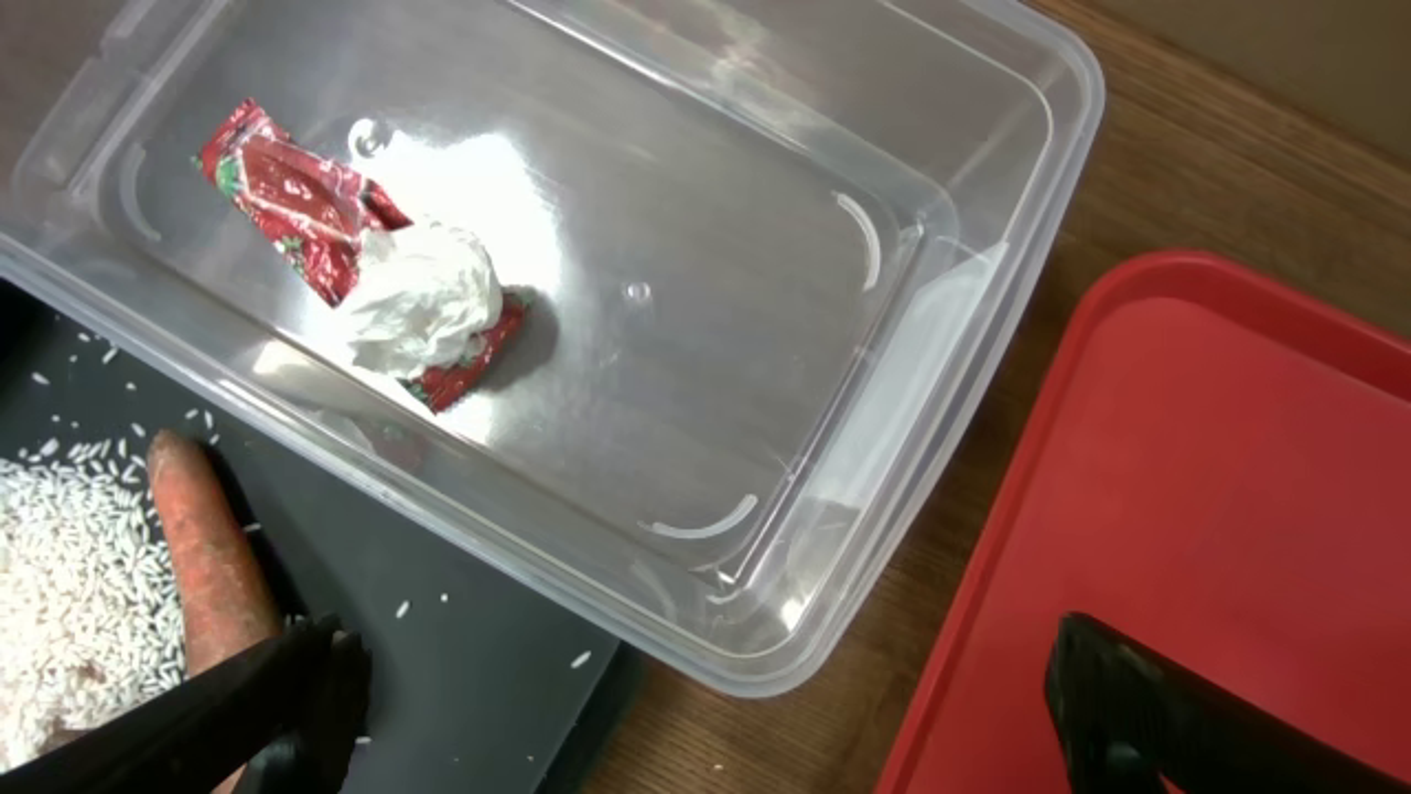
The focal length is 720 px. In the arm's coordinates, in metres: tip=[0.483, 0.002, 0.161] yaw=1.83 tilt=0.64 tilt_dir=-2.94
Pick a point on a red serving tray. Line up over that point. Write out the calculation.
Red serving tray: pixel (1202, 510)
Going straight down, the gripper lands at: (684, 575)
Error right in the picture ≈ 0.196 m
Error up in the picture ≈ 0.025 m
Picture right, in the arm's axes = (cos(yaw), sin(yaw)) = (cos(1.83), sin(1.83)) = (-0.256, 0.967)
Picture up, in the arm's axes = (-sin(yaw), cos(yaw)) = (-0.967, -0.256)
Move = error right * picture right + error up * picture up = 0.196 * (-0.256, 0.967) + 0.025 * (-0.967, -0.256) = (-0.074, 0.183) m
Target = tip + move = (0.483, 0.002) + (-0.074, 0.183) = (0.409, 0.185) m
Distance to move = sqrt((-0.074)^2 + 0.183^2) = 0.197 m
Lined up before moving (within 0.02 m)? 0.197 >= 0.02, so no
